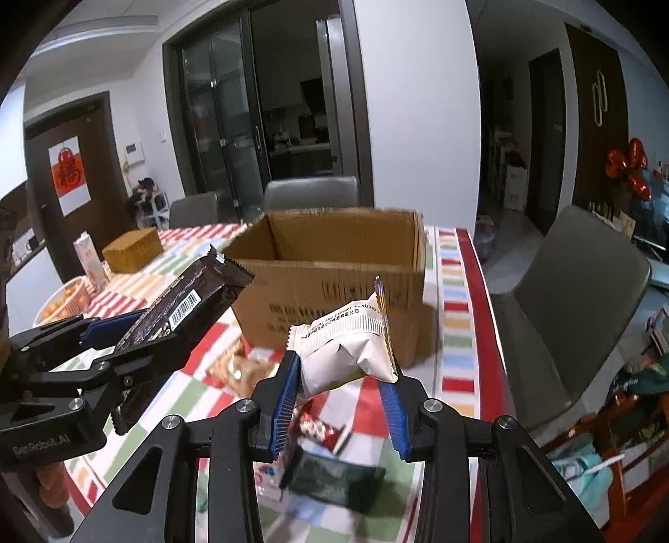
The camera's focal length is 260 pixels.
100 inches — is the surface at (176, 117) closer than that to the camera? Yes
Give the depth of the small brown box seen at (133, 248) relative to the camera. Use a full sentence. The small brown box seen at (133, 248) appears at a camera distance of 24.6 inches.
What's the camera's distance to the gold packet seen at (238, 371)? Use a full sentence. The depth of the gold packet seen at (238, 371) is 11.3 inches.
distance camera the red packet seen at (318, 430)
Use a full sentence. Seen from the camera, the red packet seen at (318, 430) lies at a depth of 9.2 inches.
